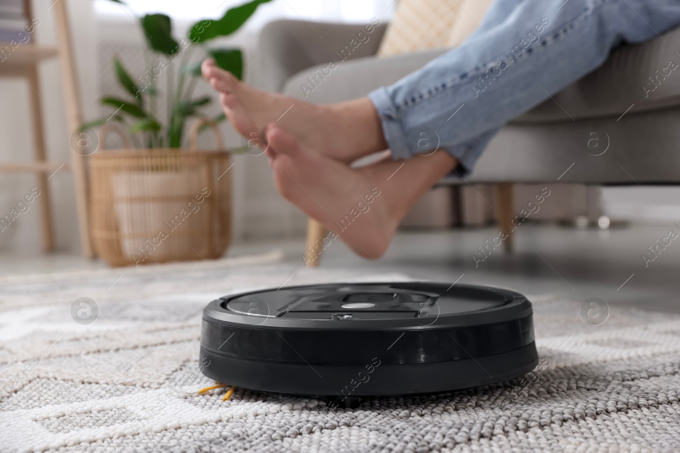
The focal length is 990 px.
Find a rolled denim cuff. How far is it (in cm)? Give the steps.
Location: (391, 123)
Opposite edges: (377, 89), (404, 158)
Apparent size = √((404 − 377)² + (158 − 89)²) = 74 px
Physical size ≈ 9.9 cm
Distance = focal length × physical size ÷ apparent size = 990 × 9.9 ÷ 74 = 132.4 cm
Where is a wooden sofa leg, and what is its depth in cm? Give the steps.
Location: (505, 212)
Opposite edges: (502, 183), (508, 252)
Apparent size = √((508 − 502)² + (252 − 183)²) = 69 px
Physical size ≈ 16.0 cm
Distance = focal length × physical size ÷ apparent size = 990 × 16.0 ÷ 69 = 229.6 cm
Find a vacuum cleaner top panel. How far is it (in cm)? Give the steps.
Location: (370, 306)
Opposite edges: (204, 312), (528, 303)
Apparent size = √((528 − 204)² + (312 − 303)²) = 324 px
Physical size ≈ 33.7 cm
Distance = focal length × physical size ÷ apparent size = 990 × 33.7 ÷ 324 = 103.0 cm
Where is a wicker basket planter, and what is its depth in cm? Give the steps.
Location: (161, 202)
Opposite edges: (90, 212), (230, 191)
Apparent size = √((230 − 90)² + (212 − 191)²) = 142 px
Physical size ≈ 32.7 cm
Distance = focal length × physical size ÷ apparent size = 990 × 32.7 ÷ 142 = 228.0 cm
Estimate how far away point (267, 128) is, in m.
1.29
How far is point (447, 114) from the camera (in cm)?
129.8
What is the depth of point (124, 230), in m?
2.26
